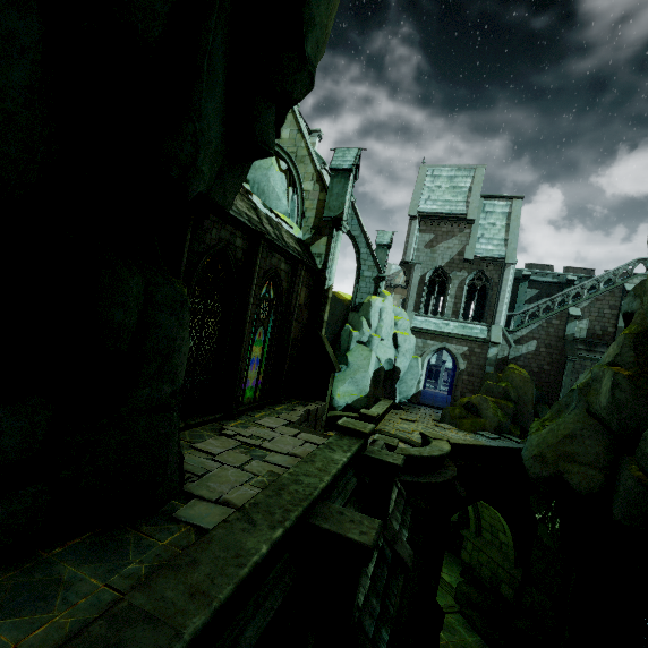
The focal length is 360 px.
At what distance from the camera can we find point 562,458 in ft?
49.7

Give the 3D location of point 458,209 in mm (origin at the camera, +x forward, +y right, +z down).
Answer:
(31241, 11186, -9626)

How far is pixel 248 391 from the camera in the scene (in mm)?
15142

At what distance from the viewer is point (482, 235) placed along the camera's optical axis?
103 ft

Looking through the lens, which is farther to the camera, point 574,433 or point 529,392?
point 529,392

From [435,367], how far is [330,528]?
51.0 m

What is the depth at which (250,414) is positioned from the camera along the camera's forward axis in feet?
39.0

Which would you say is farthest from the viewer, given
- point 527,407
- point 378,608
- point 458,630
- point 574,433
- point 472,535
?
point 527,407

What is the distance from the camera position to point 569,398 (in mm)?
17554

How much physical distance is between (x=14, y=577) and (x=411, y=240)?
3197cm

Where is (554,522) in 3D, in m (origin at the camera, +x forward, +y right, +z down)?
(15.07, 9.41, 8.17)

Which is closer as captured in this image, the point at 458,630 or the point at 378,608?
the point at 378,608

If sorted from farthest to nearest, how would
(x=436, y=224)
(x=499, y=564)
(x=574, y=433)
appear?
(x=436, y=224), (x=499, y=564), (x=574, y=433)

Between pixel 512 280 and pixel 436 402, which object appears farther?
pixel 436 402

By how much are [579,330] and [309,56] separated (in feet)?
102

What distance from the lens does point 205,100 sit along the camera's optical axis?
166 inches

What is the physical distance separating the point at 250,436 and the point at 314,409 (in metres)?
5.12

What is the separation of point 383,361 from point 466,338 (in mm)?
8002

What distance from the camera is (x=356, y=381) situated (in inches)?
974

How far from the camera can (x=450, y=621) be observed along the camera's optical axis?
17.1 meters

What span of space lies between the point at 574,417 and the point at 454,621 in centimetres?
1117

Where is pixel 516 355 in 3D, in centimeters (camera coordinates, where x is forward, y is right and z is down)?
(2995, 1544, 255)

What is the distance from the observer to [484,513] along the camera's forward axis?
20322mm
